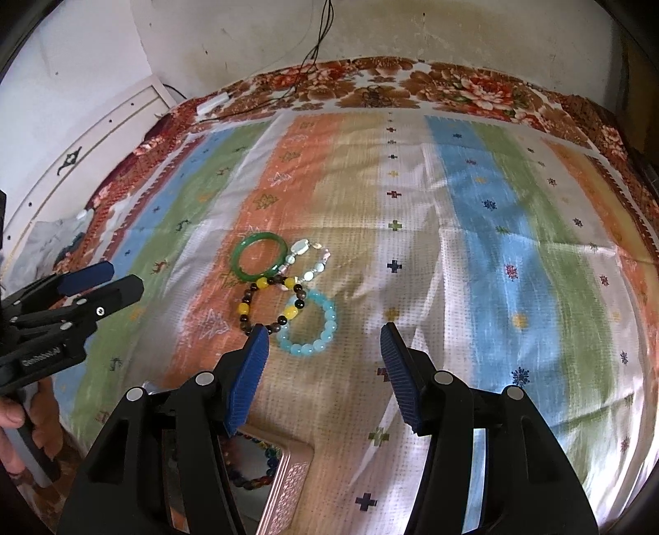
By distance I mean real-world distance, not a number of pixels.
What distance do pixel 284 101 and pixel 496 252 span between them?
723mm

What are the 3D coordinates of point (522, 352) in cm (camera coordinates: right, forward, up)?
(19.0, 18.3, -8.1)

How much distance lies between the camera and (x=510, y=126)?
0.447 metres

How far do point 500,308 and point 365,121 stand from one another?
472 mm

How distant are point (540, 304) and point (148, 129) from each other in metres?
1.363

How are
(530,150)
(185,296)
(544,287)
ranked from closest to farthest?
(544,287), (185,296), (530,150)

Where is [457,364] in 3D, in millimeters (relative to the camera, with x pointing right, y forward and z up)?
(115, 194, -85)

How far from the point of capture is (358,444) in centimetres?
16.4

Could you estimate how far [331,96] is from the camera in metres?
0.616

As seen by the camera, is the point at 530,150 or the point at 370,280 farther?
the point at 530,150

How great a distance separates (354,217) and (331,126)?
1.019 feet

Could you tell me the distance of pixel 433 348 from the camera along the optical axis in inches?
8.13

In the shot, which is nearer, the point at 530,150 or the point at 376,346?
the point at 376,346

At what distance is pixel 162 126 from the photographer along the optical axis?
75.8cm

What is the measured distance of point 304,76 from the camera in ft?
2.320

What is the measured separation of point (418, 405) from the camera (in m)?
0.068

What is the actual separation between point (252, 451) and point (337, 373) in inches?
4.22

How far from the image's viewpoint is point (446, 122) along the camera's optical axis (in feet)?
1.519

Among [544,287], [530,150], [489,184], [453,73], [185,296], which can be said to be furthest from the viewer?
[453,73]

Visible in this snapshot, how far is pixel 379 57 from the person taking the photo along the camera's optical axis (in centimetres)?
63.4

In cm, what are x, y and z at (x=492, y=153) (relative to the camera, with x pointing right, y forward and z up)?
(31.6, 37.6, 22.5)

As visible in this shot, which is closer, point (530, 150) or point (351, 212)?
point (351, 212)
